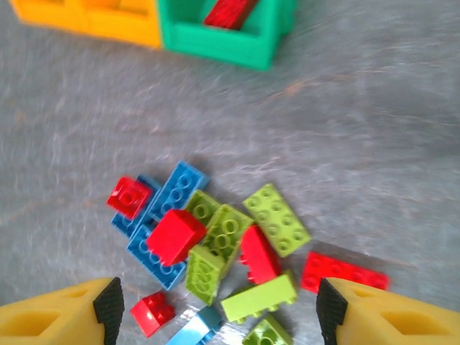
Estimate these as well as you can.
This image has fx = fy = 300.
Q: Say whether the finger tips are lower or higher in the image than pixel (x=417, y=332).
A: higher
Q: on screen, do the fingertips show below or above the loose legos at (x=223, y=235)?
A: below
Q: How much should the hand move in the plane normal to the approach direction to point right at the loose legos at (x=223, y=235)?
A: 0.4 cm right, then 9.7 cm down
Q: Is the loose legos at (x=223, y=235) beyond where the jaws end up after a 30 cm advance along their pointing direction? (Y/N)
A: N
